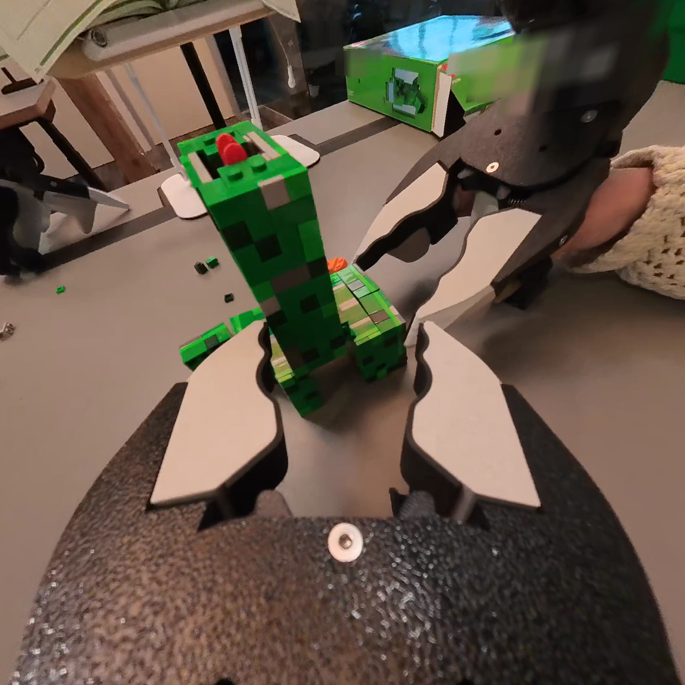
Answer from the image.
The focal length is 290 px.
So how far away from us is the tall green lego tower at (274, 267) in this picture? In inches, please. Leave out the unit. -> 4.1
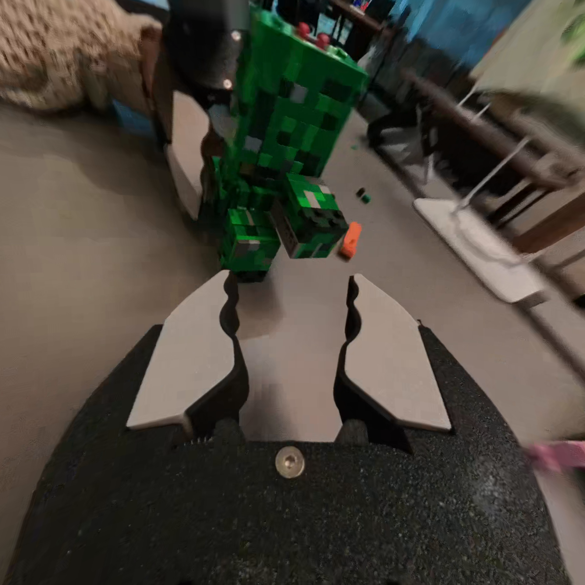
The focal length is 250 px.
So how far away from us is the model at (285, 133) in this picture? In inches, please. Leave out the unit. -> 6.0
